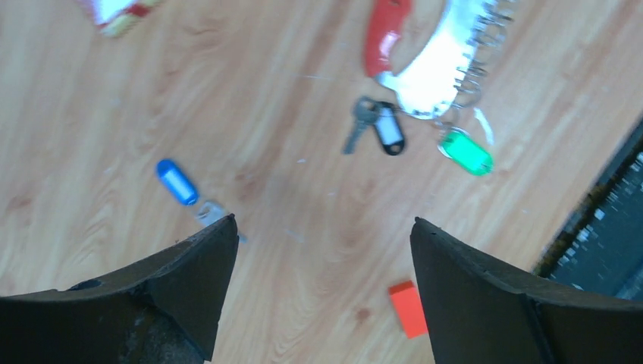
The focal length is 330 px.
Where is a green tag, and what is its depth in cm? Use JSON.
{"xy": [461, 148], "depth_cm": 28.2}
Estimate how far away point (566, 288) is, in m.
0.079
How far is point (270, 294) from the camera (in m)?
0.323
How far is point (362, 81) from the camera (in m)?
0.279
